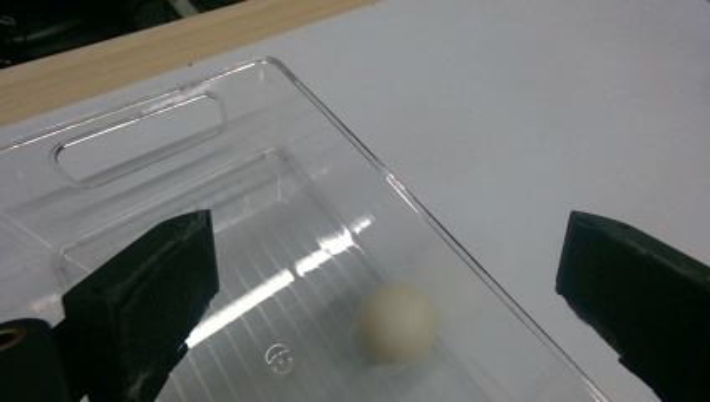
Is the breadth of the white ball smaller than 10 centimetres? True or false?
True
